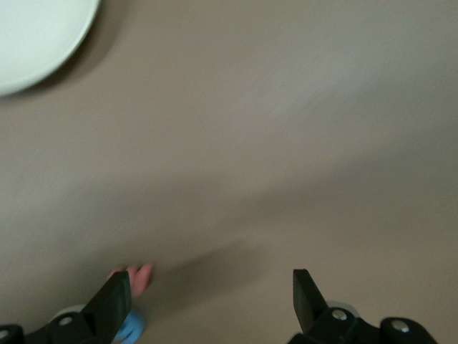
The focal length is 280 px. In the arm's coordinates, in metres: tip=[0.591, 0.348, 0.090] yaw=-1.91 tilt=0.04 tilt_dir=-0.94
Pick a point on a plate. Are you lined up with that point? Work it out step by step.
Plate: pixel (41, 31)
Spot straight below the gripper: (216, 228)
Offset right in the picture ≈ -0.140 m
Offset up in the picture ≈ 0.172 m
Picture right, in the arm's axes = (cos(yaw), sin(yaw)) = (cos(-1.91), sin(-1.91)) = (-0.333, -0.943)
Picture up, in the arm's axes = (-sin(yaw), cos(yaw)) = (0.943, -0.333)
Move = offset right × picture right + offset up × picture up = -0.140 × (-0.333, -0.943) + 0.172 × (0.943, -0.333) = (0.209, 0.075) m
Goal = tip + move = (0.591, 0.348) + (0.209, 0.075) = (0.800, 0.423) m
Distance to move = √(0.209² + 0.075²) = 0.222 m
Lined up (within 0.02 m)? 0.222 ≥ 0.02, so no
